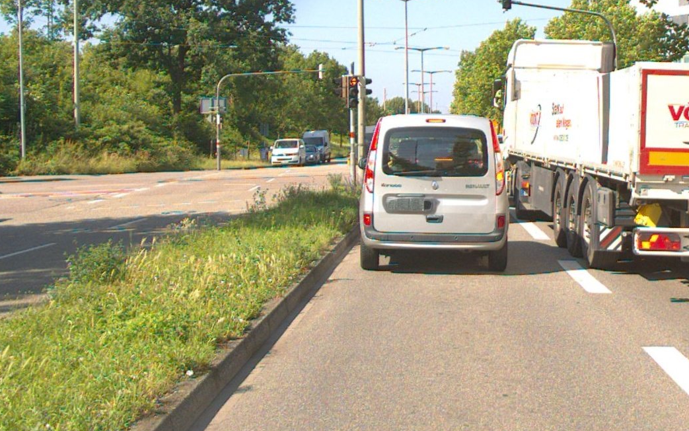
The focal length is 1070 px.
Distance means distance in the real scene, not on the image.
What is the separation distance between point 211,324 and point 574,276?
5778mm

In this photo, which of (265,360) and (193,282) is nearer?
(265,360)

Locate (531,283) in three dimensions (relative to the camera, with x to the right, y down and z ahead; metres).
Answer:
(2.01, 0.70, 11.45)

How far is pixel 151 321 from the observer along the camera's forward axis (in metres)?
7.09

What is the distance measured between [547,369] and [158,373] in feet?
8.43

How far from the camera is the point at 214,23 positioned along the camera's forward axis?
79.1 meters

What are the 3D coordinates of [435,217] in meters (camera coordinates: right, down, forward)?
(1.03, 0.03, 12.07)

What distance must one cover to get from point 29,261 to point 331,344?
825cm

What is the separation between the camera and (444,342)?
812cm

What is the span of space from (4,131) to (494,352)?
50171mm

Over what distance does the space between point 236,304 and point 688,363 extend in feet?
11.2

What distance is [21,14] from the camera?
2064 inches

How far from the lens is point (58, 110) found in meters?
57.1

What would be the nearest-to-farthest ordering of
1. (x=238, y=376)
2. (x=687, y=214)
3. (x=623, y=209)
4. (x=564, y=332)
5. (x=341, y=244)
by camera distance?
1. (x=238, y=376)
2. (x=564, y=332)
3. (x=623, y=209)
4. (x=687, y=214)
5. (x=341, y=244)

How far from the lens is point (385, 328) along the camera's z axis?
870 cm

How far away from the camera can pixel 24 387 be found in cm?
566

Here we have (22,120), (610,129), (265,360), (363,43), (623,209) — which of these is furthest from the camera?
(22,120)

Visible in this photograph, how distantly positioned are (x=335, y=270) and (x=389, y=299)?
2.32m

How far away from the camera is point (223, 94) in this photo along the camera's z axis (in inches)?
2974

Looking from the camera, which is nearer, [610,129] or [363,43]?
[610,129]

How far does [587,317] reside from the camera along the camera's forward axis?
9579mm

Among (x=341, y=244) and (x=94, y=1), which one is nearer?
(x=341, y=244)

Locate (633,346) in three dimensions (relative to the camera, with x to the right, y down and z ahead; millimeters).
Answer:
(2151, 931, 7879)
